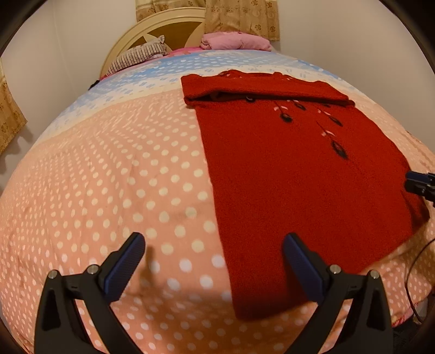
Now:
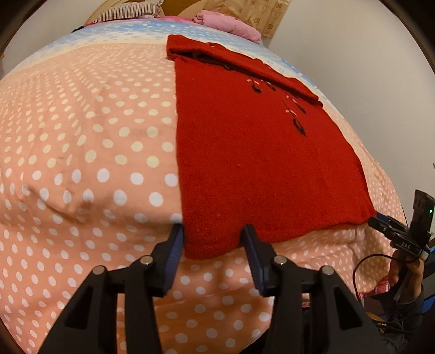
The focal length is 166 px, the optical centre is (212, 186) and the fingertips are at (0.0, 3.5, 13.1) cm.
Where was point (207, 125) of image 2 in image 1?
[244, 191]
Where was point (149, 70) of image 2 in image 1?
[172, 129]
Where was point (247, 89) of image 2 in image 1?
[276, 122]
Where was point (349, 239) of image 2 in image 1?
[404, 250]
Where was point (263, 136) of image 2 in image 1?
[304, 183]
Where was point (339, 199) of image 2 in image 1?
[391, 221]
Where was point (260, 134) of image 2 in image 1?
[301, 183]
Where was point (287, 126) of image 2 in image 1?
[327, 156]
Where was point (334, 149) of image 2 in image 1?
[378, 159]
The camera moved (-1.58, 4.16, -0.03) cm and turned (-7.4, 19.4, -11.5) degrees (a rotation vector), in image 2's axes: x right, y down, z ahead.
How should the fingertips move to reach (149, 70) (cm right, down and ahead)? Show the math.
Same point in image 1: (172, 129)
Lens distortion: too large to triangulate
Depth by eye: about 18.3 cm
Right of the camera: about -9.0 cm
Down from the camera: about -16.6 cm
Offset = (right, down, depth) - fingertips = (-9.0, -16.6, 18.3) - (0.0, 3.5, 13.1) = (-9.0, -20.1, 5.2) cm
Would the fingertips close on that exact spot? no
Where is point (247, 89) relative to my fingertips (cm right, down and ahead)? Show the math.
Same point in image 1: (276, 122)
Lens distortion: too large to triangulate
Depth by eye: about 21.0 cm
Right of the camera: about 5.1 cm
Down from the camera: about -14.1 cm
Offset = (right, down, depth) - fingertips = (5.1, -14.1, 21.0) - (0.0, 3.5, 13.1) = (5.1, -17.6, 7.9) cm
Would the fingertips close on that exact spot? no
